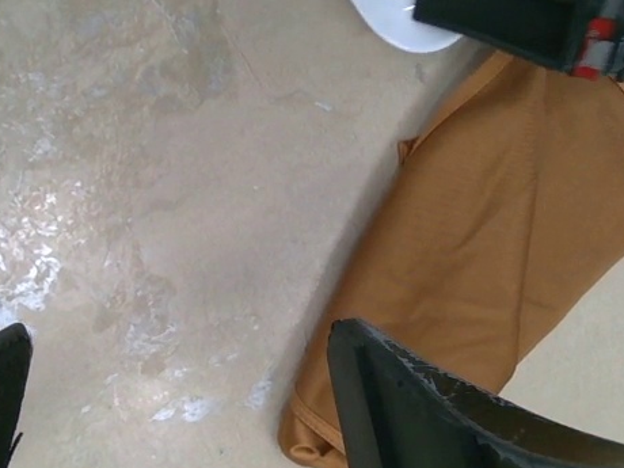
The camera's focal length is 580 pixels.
From the lens, the spot at pixel (143,208) is about 28.9 centimetres away.
From the lens, the spot at pixel (552,357) is about 37.1 centimetres away.
From the lens, the spot at pixel (3,305) is about 28.0 centimetres away.
From the lens, the spot at pixel (539,197) is about 32.4 centimetres away.
From the lens, the spot at pixel (418,48) is about 28.2 centimetres away.
From the lens, the spot at pixel (67,35) is about 26.2 centimetres away.
